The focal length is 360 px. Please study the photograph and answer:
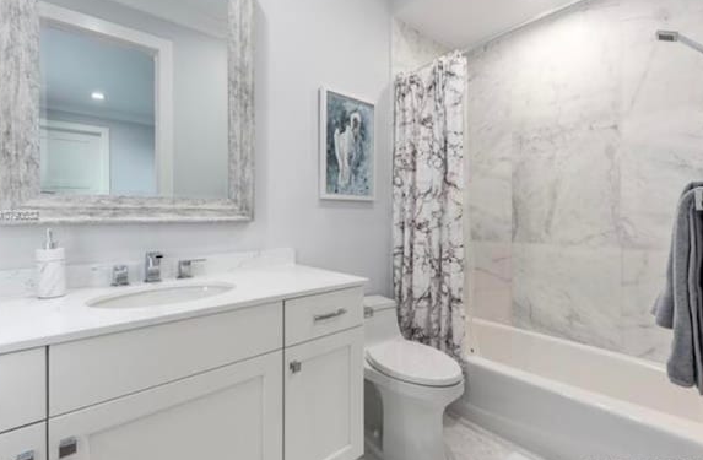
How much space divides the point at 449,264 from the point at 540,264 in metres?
0.76

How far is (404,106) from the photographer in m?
2.10

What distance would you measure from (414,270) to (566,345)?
988mm

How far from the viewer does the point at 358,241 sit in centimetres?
207

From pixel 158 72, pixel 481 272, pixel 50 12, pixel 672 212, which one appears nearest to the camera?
pixel 50 12

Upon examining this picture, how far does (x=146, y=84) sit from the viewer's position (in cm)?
132

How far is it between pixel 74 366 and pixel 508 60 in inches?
107

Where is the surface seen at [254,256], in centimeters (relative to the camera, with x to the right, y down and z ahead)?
(-42, 12, 158)

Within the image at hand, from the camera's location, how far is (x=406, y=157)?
2105 mm

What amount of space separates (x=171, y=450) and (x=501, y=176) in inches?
91.3

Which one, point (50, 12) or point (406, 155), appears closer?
point (50, 12)

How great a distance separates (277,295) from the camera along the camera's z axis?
1.10 m

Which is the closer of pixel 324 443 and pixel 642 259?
pixel 324 443

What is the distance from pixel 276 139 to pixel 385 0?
4.05ft

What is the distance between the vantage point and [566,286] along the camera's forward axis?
2.15 m

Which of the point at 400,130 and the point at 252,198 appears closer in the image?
the point at 252,198

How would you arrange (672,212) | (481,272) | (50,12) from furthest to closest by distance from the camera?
(481,272) → (672,212) → (50,12)

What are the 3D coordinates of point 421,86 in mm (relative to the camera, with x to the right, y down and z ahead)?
(401, -821, 2021)

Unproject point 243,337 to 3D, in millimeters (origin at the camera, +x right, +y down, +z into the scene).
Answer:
(-306, 306, 1032)

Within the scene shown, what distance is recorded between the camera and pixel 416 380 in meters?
1.48

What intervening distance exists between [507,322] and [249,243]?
70.4 inches

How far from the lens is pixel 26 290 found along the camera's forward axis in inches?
42.9

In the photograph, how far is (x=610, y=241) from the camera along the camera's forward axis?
6.47 ft
